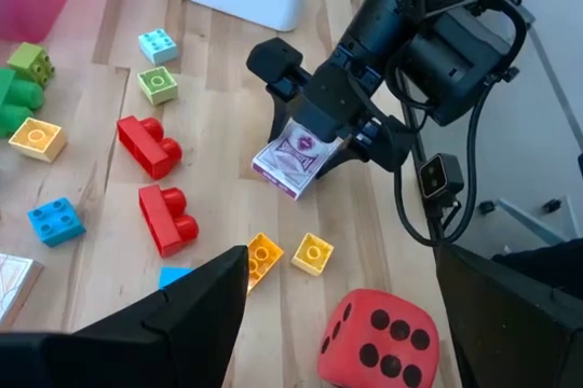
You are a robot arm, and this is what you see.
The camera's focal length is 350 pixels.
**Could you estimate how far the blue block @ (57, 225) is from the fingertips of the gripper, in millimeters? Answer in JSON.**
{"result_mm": 307}

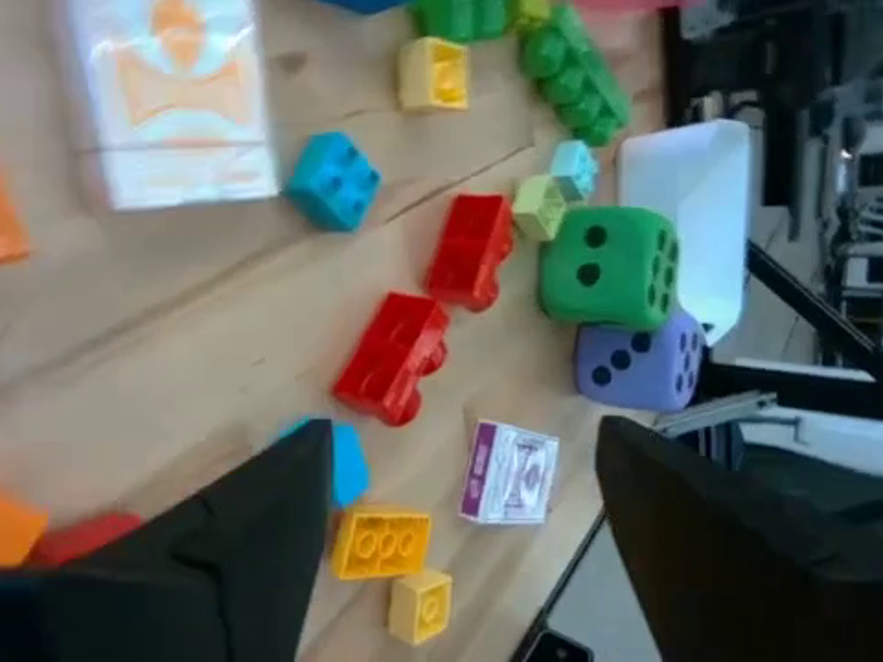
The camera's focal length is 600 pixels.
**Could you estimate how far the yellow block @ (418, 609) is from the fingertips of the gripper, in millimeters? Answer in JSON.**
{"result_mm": 259}

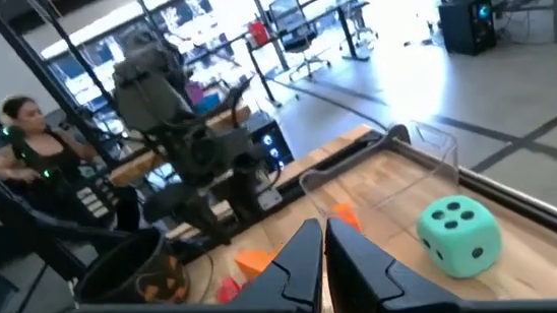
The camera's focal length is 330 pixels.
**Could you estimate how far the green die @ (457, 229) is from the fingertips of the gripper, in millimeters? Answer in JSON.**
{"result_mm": 369}

